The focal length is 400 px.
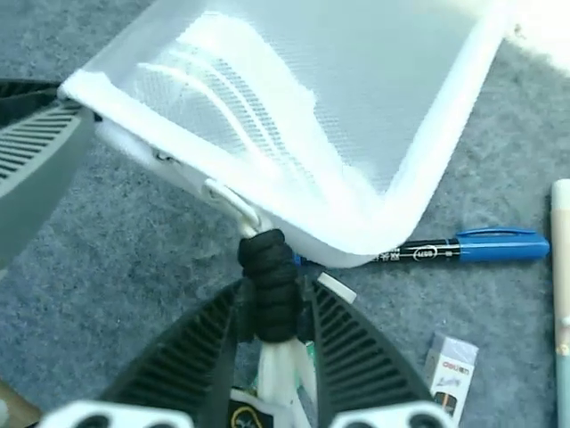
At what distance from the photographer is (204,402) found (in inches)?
3.19

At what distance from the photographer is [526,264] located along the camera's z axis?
0.196m

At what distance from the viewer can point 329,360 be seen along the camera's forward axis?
0.092m

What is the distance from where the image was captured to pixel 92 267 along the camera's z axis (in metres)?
0.216

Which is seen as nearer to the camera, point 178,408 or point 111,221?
point 178,408

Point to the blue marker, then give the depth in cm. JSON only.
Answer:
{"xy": [463, 247], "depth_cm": 19.0}

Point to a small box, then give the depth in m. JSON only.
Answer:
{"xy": [447, 373], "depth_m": 0.176}

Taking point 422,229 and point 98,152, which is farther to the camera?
point 98,152

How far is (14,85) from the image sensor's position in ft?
0.431

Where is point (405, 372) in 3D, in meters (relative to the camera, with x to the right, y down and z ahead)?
(0.024, 0.034, 0.087)

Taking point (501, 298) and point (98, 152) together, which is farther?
point (98, 152)

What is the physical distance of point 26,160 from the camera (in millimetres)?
108

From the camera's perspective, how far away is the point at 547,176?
0.665ft

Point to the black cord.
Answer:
(268, 272)

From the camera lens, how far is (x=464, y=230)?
20.0 cm

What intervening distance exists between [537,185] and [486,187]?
0.025 metres

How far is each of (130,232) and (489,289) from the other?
187 millimetres

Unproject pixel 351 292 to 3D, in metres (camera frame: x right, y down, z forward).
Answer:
(0.026, 0.036, 0.186)

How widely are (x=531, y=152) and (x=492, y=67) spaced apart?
0.165 feet
